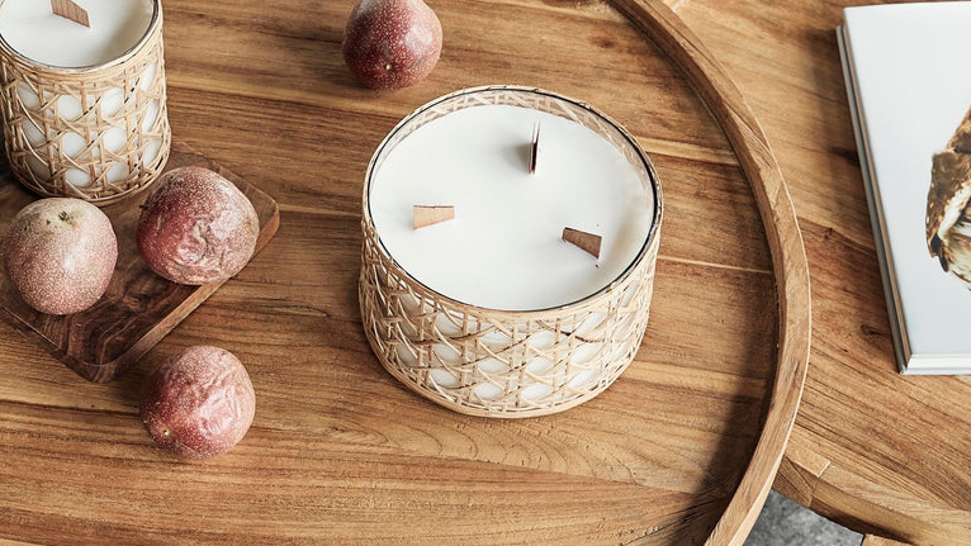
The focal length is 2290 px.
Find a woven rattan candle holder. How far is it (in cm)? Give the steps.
Pixel: (506, 337)
Edge pixels: (458, 409), (587, 107)
Size in pixels = √((587 − 458)² + (409 − 107)²) = 328 px
Real size ≈ 16.1 cm
Distance = focal length × real size / size in pixels = 2290 × 16.1 / 328 = 112.4 cm
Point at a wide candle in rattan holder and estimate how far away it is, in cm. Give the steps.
Pixel: (506, 251)
Edge pixels: (493, 417), (522, 88)
Size in pixels = √((522 − 493)² + (417 − 88)²) = 330 px
Real size ≈ 16.1 cm
Distance = focal length × real size / size in pixels = 2290 × 16.1 / 330 = 111.7 cm
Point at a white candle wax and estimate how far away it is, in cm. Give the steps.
Pixel: (510, 209)
Edge pixels: (368, 193), (653, 219)
Size in pixels = √((653 − 368)² + (219 − 193)²) = 286 px
Real size ≈ 14.0 cm
Distance = focal length × real size / size in pixels = 2290 × 14.0 / 286 = 112.1 cm
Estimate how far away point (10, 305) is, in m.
1.184
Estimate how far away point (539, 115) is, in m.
1.149
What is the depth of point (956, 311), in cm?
130.1
